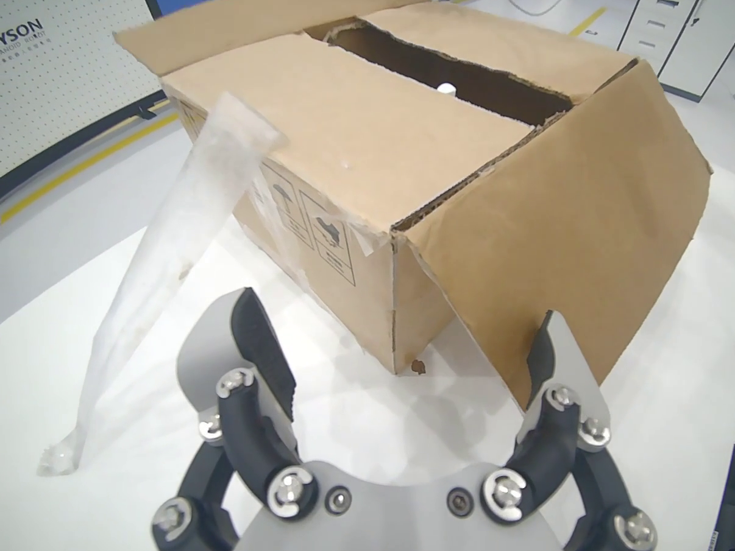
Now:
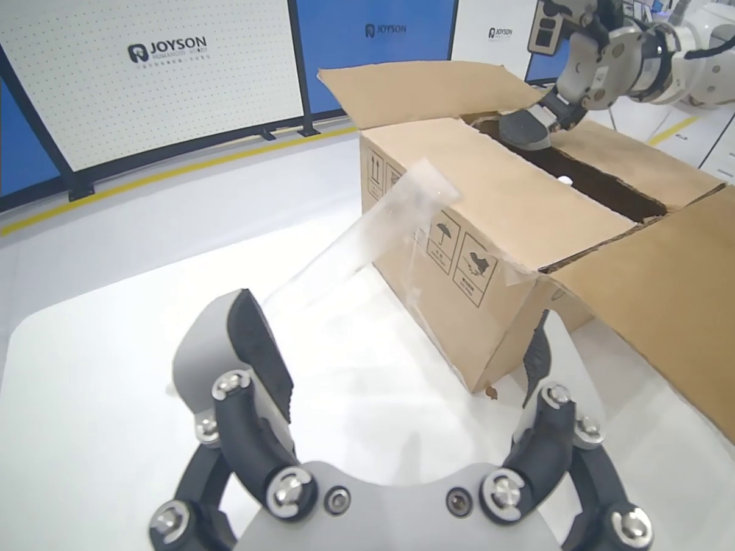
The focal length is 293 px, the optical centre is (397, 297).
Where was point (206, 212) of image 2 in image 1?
[99, 222]
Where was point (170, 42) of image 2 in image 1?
[1, 36]
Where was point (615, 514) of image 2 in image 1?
on the gripper
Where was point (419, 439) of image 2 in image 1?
[343, 447]
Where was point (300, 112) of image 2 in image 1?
hidden
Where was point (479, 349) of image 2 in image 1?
[379, 331]
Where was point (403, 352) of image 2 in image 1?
[311, 346]
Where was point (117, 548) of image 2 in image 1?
out of view
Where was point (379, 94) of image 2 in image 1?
[188, 23]
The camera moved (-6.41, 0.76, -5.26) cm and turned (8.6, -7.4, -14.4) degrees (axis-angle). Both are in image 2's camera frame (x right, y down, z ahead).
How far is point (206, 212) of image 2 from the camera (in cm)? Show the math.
In image 1: (99, 222)
Lens distortion: too large to triangulate
Depth ≈ 150.1 cm
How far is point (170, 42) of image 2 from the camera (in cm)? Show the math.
In image 1: (1, 36)
Lens distortion: too large to triangulate
Depth ≈ 143.2 cm
